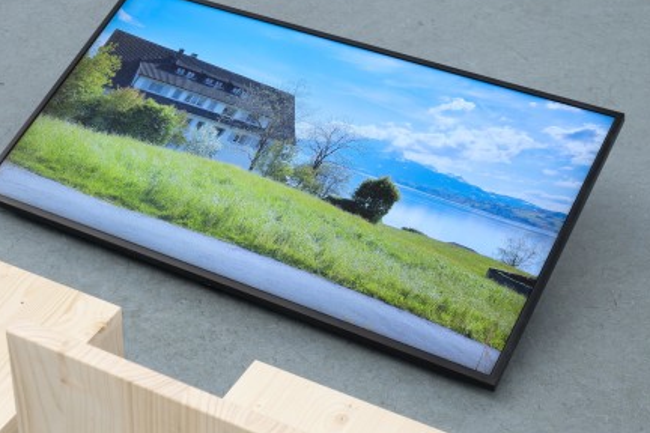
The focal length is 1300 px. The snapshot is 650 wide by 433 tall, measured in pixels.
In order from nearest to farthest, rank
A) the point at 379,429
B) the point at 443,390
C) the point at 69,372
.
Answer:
the point at 69,372 → the point at 379,429 → the point at 443,390

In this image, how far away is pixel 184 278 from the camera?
2.59m

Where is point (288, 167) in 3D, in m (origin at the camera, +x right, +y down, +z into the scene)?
(-0.08, -0.10, 2.68)

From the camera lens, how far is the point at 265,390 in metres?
1.80

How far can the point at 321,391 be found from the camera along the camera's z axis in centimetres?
182

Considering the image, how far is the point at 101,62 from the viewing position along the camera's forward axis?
9.36 feet

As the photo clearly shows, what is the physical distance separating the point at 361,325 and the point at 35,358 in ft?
4.38

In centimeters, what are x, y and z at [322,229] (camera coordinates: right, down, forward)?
(-1, 3, 258)

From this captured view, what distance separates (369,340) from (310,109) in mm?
566

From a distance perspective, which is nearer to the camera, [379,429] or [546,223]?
[379,429]

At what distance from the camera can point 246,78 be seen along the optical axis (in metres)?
2.81

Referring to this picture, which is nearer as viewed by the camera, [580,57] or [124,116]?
[124,116]

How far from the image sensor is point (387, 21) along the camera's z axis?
11.1ft

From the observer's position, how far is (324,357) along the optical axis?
2452mm

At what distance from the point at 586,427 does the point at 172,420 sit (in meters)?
1.39

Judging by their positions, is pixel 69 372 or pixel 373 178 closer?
pixel 69 372

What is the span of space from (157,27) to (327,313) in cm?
82

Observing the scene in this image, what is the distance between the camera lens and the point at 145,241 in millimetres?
2593

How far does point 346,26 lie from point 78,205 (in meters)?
1.02

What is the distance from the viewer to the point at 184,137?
2.74 metres

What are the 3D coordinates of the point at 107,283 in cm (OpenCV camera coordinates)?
(-43, 13, 257)

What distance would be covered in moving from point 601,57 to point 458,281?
3.49 ft

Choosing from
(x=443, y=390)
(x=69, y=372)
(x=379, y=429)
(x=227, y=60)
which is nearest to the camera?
(x=69, y=372)
